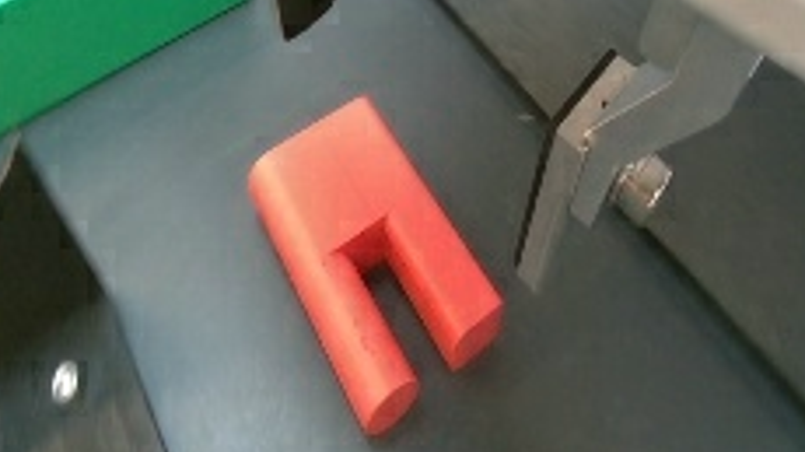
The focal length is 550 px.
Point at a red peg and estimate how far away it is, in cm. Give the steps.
Pixel: (341, 197)
Endpoints: (306, 303), (443, 218)
Span in the image = √((443 - 306)² + (303 - 218)²) = 161 px
Real span ≈ 6.1 cm
Distance = focal length × real span / span in the image = 550 × 6.1 / 161 = 20.8 cm
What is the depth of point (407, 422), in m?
0.210
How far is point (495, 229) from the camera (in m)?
0.251
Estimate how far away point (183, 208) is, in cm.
25.7
